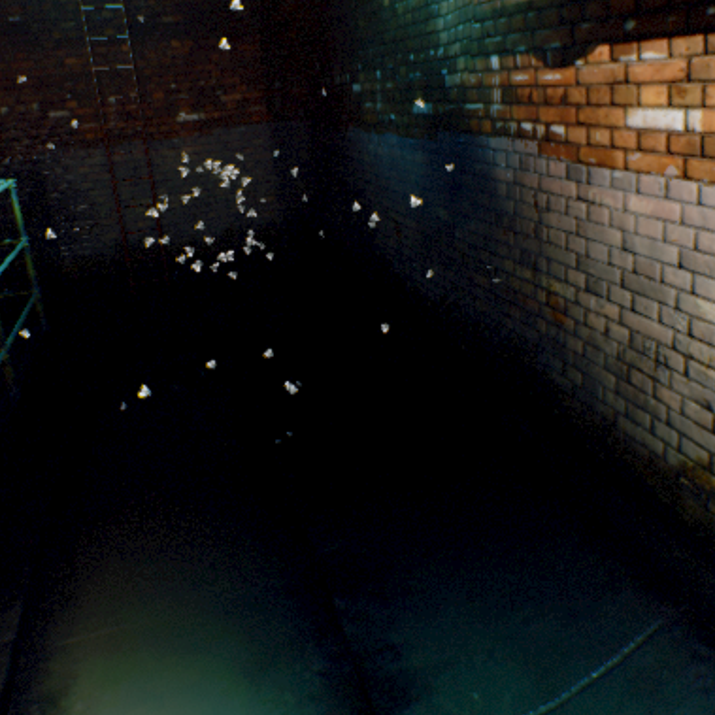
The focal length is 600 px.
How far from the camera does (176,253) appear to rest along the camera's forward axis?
743 centimetres

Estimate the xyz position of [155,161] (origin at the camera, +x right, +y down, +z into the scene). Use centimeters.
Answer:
(-247, -241, 688)

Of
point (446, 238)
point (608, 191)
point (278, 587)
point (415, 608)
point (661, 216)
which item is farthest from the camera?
point (446, 238)

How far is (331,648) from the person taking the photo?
338 centimetres

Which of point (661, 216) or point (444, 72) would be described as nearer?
point (661, 216)

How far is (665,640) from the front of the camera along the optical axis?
2.85 meters

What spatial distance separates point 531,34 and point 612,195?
94 centimetres

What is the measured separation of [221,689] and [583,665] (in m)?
1.68

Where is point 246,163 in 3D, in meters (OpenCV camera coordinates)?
(-1.42, -2.49, 7.25)

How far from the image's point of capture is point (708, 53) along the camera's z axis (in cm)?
212

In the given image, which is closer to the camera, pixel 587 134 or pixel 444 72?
pixel 587 134

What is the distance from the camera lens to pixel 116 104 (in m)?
6.48

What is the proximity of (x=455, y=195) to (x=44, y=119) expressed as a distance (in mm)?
5002

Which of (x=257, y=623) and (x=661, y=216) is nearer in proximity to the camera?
(x=661, y=216)

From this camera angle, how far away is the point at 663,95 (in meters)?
2.35

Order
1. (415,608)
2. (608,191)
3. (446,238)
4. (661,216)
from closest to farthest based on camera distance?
(661,216) < (608,191) < (415,608) < (446,238)

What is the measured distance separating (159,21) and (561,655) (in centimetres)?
687

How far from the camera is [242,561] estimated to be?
3.93 meters

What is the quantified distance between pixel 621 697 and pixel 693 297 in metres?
1.65

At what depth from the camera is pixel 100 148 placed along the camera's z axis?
661 centimetres

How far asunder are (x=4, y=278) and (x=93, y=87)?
8.22ft

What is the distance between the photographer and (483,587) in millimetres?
3408

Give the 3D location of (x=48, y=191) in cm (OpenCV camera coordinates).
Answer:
(-366, -198, 662)
